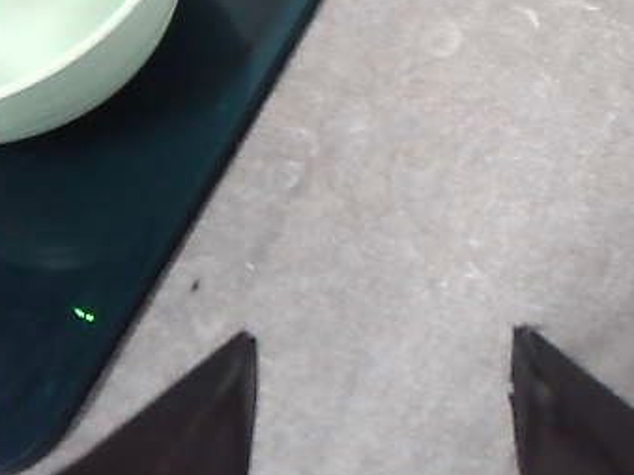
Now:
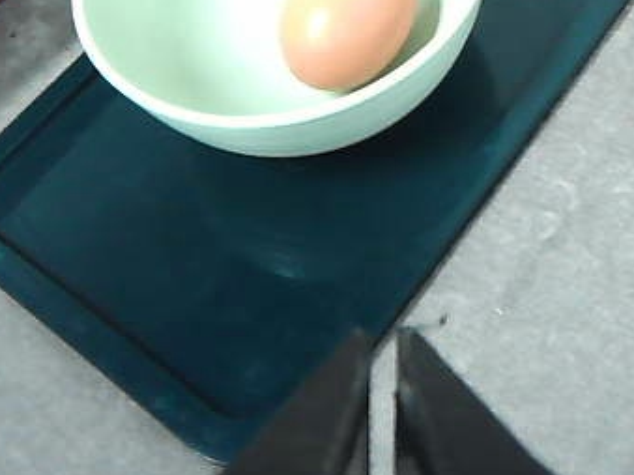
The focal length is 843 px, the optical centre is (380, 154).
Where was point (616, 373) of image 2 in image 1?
[366, 304]
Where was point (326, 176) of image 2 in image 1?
[58, 160]
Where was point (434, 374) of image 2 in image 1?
on the gripper
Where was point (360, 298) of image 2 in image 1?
[105, 278]
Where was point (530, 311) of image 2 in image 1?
[280, 260]
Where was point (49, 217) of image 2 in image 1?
out of view
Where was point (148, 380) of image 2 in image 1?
out of view
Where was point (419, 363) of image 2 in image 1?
on the gripper
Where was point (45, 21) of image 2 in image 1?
out of view
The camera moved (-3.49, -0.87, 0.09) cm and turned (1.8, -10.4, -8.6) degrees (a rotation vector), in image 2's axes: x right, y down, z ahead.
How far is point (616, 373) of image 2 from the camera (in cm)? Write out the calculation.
Same point in image 1: (366, 304)
Lens distortion: small
Corrected for the turn = (366, 304) rotated by (-1.8, 10.4, 8.6) degrees = (495, 341)
Shift in x = 495 - 616 = -121 px
Pixels from centre = 495 - 380 = 115 px
Depth = (focal length * move right - pixels from centre * move ahead) / shift = (843 * (-3.49) - 115 * 0.09) / (-121) = (-2942.07 - 10.35) / (-121) = -2952.42 / (-121) = 24.4 cm
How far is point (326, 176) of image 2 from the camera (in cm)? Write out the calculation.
Same point in image 1: (58, 160)
Lens distortion: small
Corrected for the turn = (58, 160) rotated by (-1.8, 10.4, 8.6) degrees = (224, 151)
Shift in x = 224 - 326 = -102 px
Pixels from centre = 224 - 380 = -156 px
Depth = (focal length * move right - pixels from centre * move ahead) / shift = (843 * (-3.49) - (-156) * 0.09) / (-102) = (-2942.07 - (-14.04)) / (-102) = -2928.03 / (-102) = 28.7 cm
